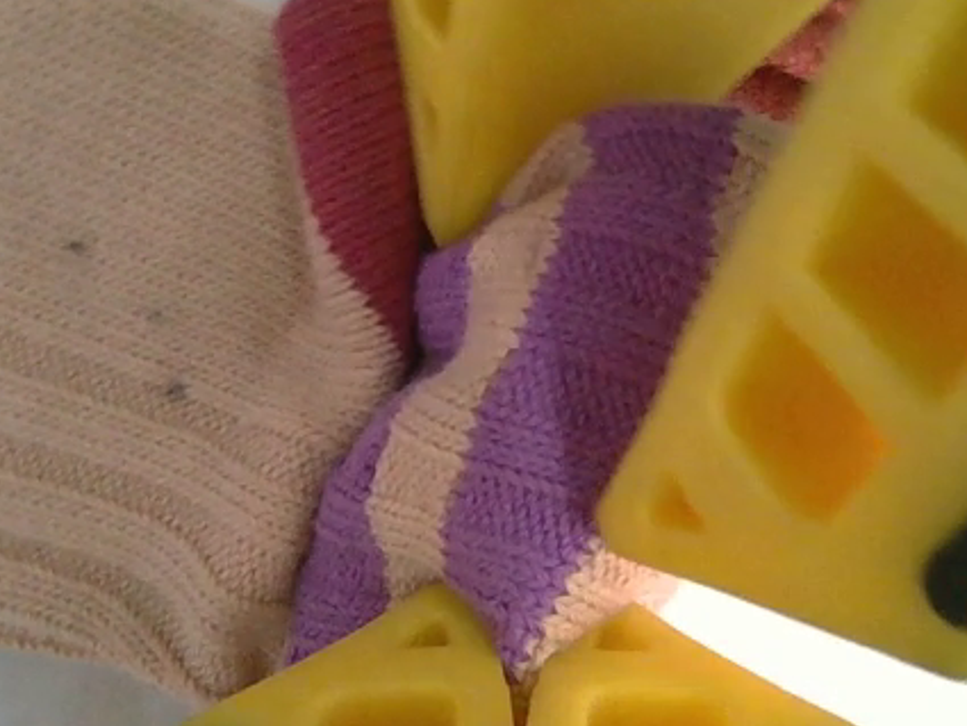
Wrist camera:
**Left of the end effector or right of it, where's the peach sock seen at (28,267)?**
Relative to the end effector, the peach sock seen at (28,267) falls on the left.

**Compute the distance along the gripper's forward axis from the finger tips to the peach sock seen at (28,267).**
Along where the gripper points, the separation between its tips and the peach sock seen at (28,267) is 22 millimetres.

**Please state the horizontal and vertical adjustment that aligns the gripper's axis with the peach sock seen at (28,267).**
Aligning the claw with the peach sock seen at (28,267) in the tool frame takes 55 millimetres to the left and 34 millimetres up.

